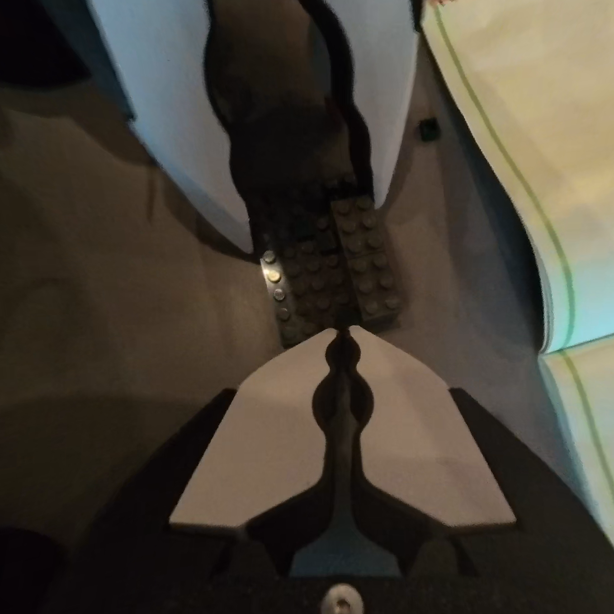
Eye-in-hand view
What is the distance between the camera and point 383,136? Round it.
Roughly 13 centimeters.
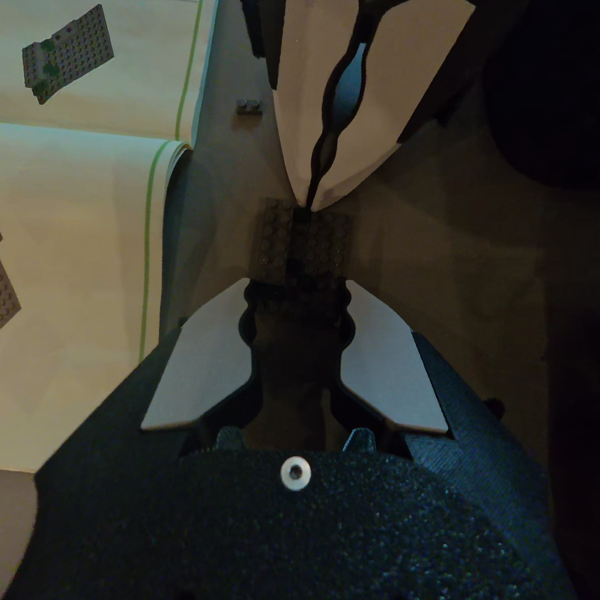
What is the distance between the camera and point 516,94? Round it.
Roughly 15 centimeters.
